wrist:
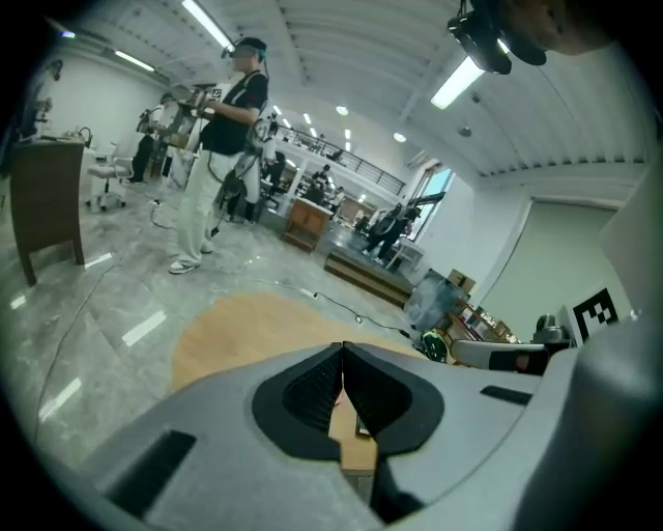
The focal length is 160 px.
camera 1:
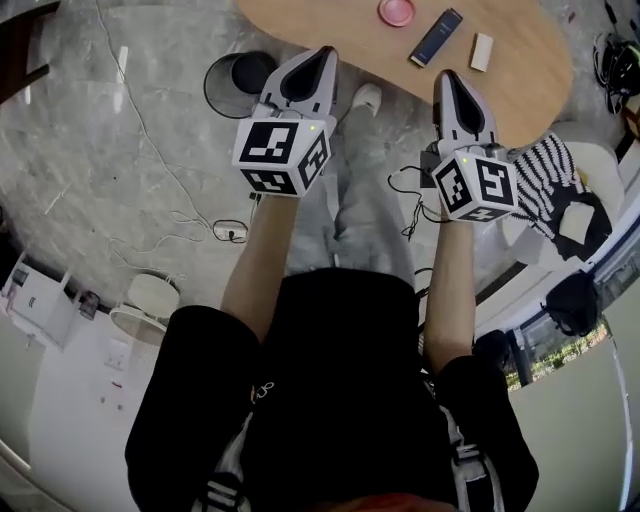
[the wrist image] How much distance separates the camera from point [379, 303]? The camera is 7.2 ft from point [379, 303].
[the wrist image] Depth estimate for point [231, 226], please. About 6.5 ft from the camera.
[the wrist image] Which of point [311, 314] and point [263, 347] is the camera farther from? Point [311, 314], it's more distant.
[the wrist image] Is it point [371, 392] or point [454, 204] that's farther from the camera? That would be point [454, 204].
